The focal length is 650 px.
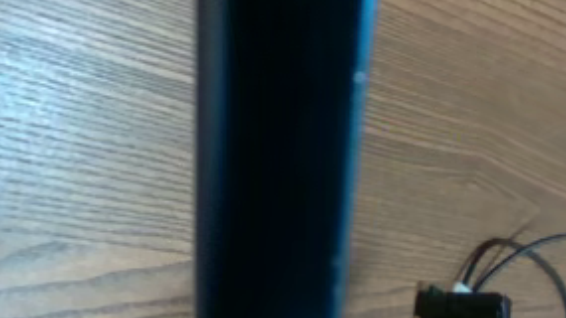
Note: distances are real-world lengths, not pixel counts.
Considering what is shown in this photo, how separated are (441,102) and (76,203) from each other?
26.5cm

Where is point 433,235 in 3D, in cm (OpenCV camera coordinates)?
(10.6, 5.5, 46.9)

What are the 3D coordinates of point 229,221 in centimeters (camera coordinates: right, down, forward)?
(-0.4, 0.5, 5.1)

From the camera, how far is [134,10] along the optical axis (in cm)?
31.4

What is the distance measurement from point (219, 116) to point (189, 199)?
0.300 m

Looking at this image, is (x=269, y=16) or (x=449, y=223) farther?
(x=449, y=223)

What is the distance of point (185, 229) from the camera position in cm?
34.6

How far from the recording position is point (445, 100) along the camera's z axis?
0.461 m

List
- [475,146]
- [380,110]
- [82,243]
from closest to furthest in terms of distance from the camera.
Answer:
[82,243]
[380,110]
[475,146]

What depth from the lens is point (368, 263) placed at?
0.433 m

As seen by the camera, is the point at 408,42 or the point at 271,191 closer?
the point at 271,191

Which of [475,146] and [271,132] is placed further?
[475,146]

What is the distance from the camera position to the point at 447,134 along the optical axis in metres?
0.465

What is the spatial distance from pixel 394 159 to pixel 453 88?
7.3 cm

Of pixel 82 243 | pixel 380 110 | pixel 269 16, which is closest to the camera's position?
pixel 269 16

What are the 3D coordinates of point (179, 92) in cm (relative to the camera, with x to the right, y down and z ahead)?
(-5.4, -3.4, 33.5)

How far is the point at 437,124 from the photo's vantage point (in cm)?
45.8

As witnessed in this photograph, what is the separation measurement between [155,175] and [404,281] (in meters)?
0.209

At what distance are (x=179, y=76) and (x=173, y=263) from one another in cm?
9.9

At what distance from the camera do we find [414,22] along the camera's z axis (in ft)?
1.421

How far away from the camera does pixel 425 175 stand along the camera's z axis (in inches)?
18.00

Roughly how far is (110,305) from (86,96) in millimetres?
107

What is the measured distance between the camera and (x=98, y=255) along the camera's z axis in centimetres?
31.7
